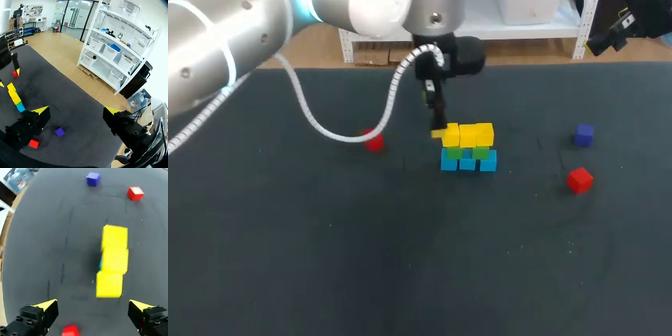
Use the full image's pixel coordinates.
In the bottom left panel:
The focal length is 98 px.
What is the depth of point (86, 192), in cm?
21.1
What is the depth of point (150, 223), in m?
0.207
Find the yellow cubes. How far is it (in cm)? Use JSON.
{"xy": [114, 260], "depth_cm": 11.7}
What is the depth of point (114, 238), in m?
0.118
